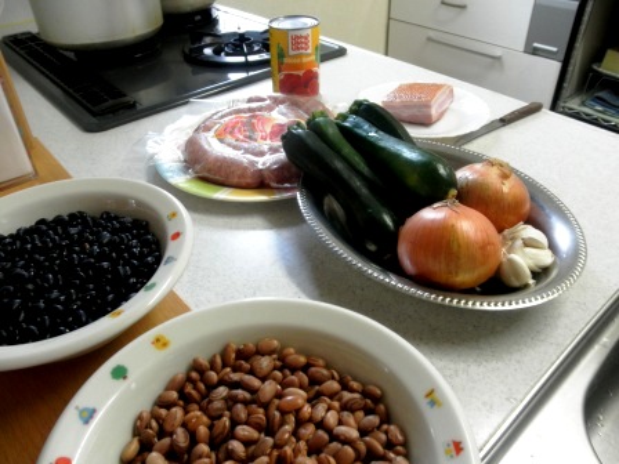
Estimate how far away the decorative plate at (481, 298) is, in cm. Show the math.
Edges: (300, 186), (577, 279)
Real size across the line of sight ≈ 31.6 cm
Size in the image = √((577 − 300)² + (279 − 186)²) = 292 px
Focal length ≈ 500 px
Distance from the camera = focal length × real size / size in the image = 500 × 31.6 / 292 = 54.1 cm
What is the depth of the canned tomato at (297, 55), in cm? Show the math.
Edges: (295, 15), (295, 95)
Real size across the line of sight ≈ 13.1 cm
Size in the image = 95 − 15 = 80 px
Distance from the camera = focal length × real size / size in the image = 500 × 13.1 / 80 = 81.9 cm
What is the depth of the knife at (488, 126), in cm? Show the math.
Edges: (438, 142), (542, 105)
Real size across the line of sight ≈ 15.6 cm
Size in the image = √((542 − 438)² + (142 − 105)²) = 110 px
Distance from the camera = focal length × real size / size in the image = 500 × 15.6 / 110 = 70.9 cm
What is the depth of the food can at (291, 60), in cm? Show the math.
Edges: (294, 15), (294, 95)
Real size across the line of sight ≈ 13.1 cm
Size in the image = 95 − 15 = 80 px
Distance from the camera = focal length × real size / size in the image = 500 × 13.1 / 80 = 81.9 cm
